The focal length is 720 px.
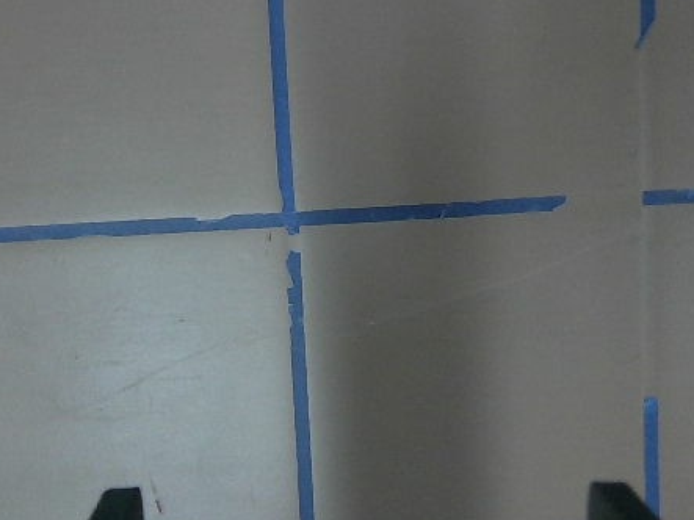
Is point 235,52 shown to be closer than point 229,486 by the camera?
Yes

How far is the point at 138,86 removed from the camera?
0.470 meters

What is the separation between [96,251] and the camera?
48.1 centimetres

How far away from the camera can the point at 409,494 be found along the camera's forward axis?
51.4cm

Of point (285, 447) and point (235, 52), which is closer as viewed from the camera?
point (235, 52)

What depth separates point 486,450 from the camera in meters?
0.512

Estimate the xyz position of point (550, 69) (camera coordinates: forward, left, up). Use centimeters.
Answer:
(48.3, -13.4, 12.6)

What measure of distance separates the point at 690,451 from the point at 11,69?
52.9cm

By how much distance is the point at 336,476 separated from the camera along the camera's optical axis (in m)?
0.509

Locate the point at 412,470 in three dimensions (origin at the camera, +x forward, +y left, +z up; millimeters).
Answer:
(512, -45, -146)

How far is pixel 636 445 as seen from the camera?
1.696 feet

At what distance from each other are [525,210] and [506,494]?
19.8 cm

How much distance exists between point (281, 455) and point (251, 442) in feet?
0.074

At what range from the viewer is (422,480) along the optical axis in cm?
51.3

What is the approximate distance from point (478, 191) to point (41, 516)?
1.235 ft

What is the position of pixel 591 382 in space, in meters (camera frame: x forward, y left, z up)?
(0.510, -0.167, -0.084)

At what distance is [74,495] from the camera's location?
50.1 centimetres

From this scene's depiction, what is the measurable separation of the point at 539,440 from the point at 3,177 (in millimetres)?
407

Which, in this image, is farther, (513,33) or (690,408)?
(690,408)

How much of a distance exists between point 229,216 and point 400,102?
13.7 cm

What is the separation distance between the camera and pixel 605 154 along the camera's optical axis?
1.612 ft
